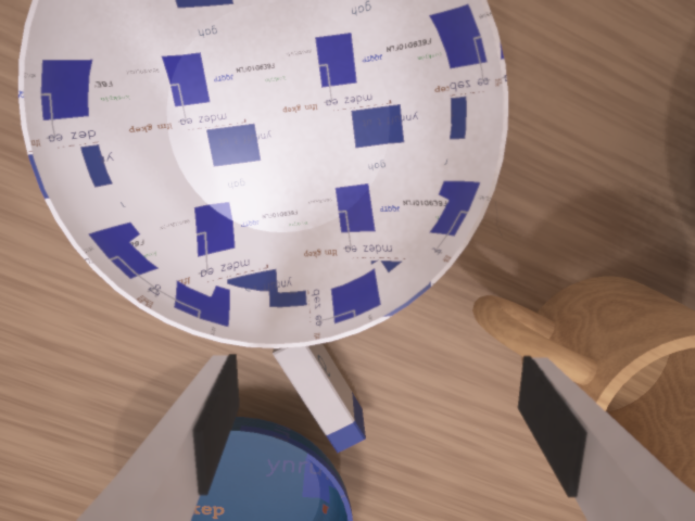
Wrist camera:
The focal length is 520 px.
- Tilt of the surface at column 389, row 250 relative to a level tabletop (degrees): 46°
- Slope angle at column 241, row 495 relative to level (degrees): 0°
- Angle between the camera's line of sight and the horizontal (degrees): 73°
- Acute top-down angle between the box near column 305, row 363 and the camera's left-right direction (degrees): 61°
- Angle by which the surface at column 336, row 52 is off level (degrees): 0°
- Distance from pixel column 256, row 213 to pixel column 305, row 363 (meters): 0.06 m
